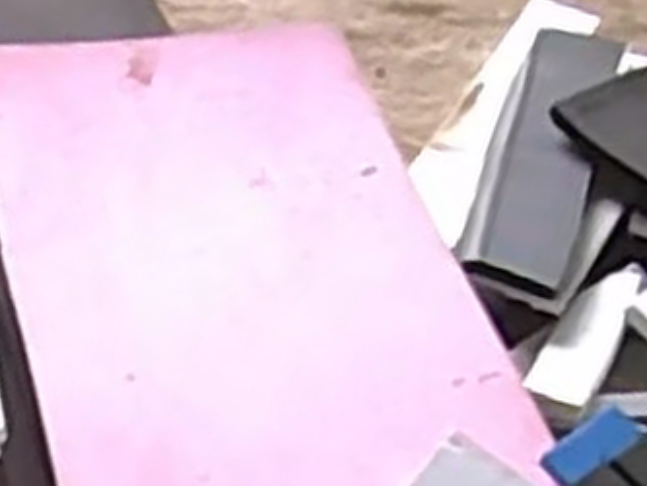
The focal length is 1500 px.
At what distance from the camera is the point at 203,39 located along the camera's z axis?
3.383ft

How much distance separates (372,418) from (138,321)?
13.9 centimetres

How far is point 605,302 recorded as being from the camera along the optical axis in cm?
97.3

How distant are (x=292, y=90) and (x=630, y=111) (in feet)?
0.736

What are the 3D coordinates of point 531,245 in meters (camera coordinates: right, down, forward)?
(0.125, 0.001, 0.962)

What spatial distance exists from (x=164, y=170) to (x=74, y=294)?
0.394 ft

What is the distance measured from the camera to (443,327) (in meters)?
0.891

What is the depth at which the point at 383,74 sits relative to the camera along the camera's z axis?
1136mm

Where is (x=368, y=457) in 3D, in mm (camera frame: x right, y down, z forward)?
(22, 113, 815)

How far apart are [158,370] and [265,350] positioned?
65 millimetres

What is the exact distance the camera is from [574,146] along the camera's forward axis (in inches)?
40.20

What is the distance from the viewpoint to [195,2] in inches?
45.24

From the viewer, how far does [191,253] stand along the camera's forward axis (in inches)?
35.24

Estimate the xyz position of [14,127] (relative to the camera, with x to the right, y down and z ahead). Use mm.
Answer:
(-194, -73, 933)

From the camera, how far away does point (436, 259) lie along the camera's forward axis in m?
0.928

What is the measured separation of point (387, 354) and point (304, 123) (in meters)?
0.189

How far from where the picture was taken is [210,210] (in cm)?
92.2

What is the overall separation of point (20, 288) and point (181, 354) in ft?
0.327
